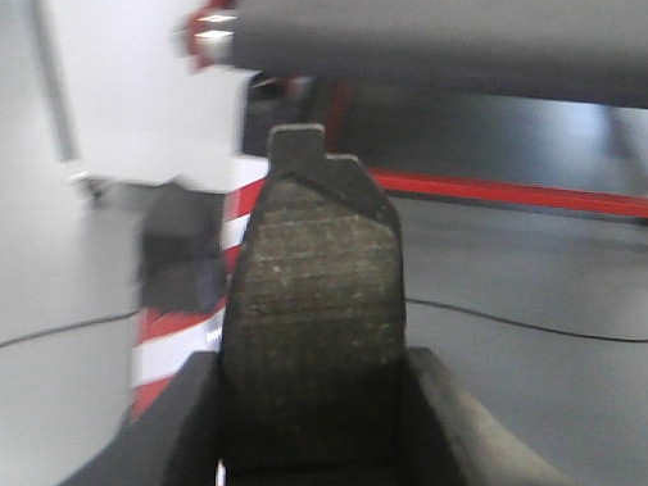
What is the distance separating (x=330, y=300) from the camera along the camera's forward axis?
0.376ft

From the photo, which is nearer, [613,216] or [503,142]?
[613,216]

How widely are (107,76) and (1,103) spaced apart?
99.6cm

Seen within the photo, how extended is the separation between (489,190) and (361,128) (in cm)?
60.0

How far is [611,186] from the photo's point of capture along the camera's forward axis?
2015 mm

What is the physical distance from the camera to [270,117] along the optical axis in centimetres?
112.9

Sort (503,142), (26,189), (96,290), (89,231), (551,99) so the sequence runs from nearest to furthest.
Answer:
1. (551,99)
2. (96,290)
3. (89,231)
4. (26,189)
5. (503,142)

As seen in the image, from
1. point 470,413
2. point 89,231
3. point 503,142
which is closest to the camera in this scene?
point 470,413

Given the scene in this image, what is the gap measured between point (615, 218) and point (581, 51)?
1143mm

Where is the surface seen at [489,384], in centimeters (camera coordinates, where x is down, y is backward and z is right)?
(32.0, -144.6, 37.4)

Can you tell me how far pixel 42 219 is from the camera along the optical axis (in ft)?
6.120

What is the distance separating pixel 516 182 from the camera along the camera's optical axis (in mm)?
2008

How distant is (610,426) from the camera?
4.499ft

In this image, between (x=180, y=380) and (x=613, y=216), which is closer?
(x=180, y=380)

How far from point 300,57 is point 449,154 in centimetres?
122.1

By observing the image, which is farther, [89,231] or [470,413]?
[89,231]

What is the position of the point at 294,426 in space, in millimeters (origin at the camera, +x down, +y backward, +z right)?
(34, -117, -5)

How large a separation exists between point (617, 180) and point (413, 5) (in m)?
1.306

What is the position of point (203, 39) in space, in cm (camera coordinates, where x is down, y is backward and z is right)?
(-32.7, -100.6, -19.3)

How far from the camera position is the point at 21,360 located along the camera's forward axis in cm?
145.7

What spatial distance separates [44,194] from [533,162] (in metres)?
1.574

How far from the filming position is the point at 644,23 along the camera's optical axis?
96.7 centimetres

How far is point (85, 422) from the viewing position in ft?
4.403
